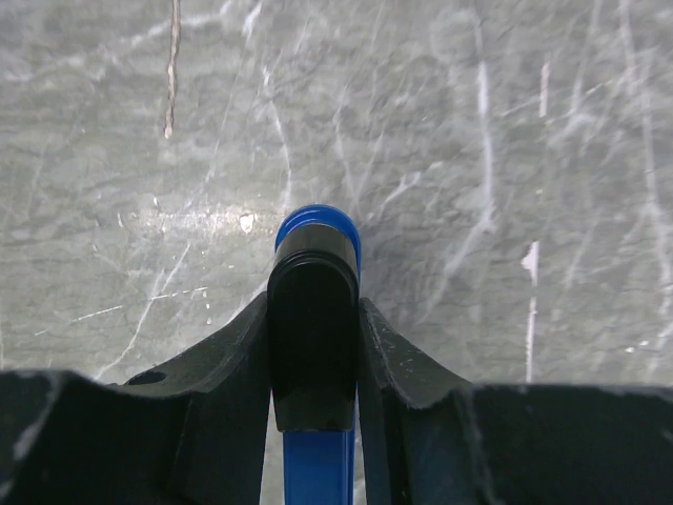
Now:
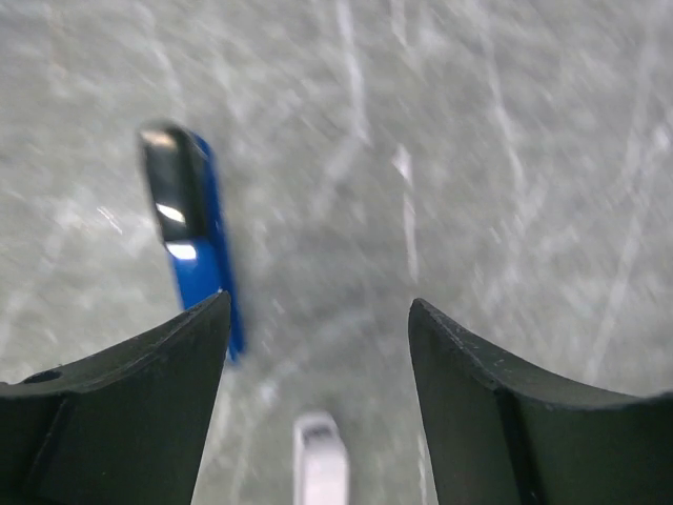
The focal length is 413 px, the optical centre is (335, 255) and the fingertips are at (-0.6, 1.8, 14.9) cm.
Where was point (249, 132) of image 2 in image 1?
[367, 215]
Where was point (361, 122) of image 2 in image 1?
[490, 210]
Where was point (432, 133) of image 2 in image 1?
[570, 226]
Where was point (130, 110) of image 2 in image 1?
[237, 180]
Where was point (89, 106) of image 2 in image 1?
[195, 174]
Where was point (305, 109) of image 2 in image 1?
[429, 193]
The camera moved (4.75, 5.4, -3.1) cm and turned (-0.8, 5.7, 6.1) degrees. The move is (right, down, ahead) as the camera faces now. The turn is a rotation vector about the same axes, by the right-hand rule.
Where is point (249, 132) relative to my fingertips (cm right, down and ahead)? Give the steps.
Match in image 1: (367, 215)
Lens distortion: small
With the camera's turn undone = (367, 215) rotated by (0.8, -5.7, -6.1) degrees = (321, 208)
Shift in y = 208 − 132 = 76 px
Pixels from centre = 208 − 255 = -47 px
Depth = (focal length × move down − pixels from centre × move ahead) / shift = (413 × 5.4 − (-47) × (-3.1)) / 76 = (2230.2 − 145.7) / 76 = 2084.5 / 76 = 27.4 cm
Right of the camera = (x − centre x) × depth / focal length = (249 − 335) × 27.4 / 413 = -5.7 cm
Down from the camera = (y − centre y) × depth / focal length = (132 − 255) × 27.4 / 413 = -8.2 cm
From the fingertips = (right, down, depth) − fingertips = (-5.7, -8.2, 27.4) − (-0.6, 1.8, 14.9) = (-5.1, -10.0, 12.5) cm
Between the fingers? no
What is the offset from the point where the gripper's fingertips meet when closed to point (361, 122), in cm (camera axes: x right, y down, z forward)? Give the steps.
Match in image 1: (490, 210)
Lens distortion: small
With the camera's turn undone = (490, 210) rotated by (0.8, -5.7, -6.1) degrees = (439, 192)
Shift in x = 439 − 361 = 78 px
Pixels from centre = 439 − 335 = 104 px
Depth = (focal length × move right − pixels from centre × move ahead) / shift = (413 × 4.75 − 104 × (-3.1)) / 78 = (1961.75 − (-322.4)) / 78 = 2284.15 / 78 = 29.3 cm
Right of the camera = (x − centre x) × depth / focal length = (361 − 335) × 29.3 / 413 = 1.8 cm
Down from the camera = (y − centre y) × depth / focal length = (122 − 255) × 29.3 / 413 = -9.4 cm
From the fingertips = (right, down, depth) − fingertips = (1.8, -9.4, 29.3) − (-0.6, 1.8, 14.9) = (2.4, -11.2, 14.4) cm
Between the fingers? no
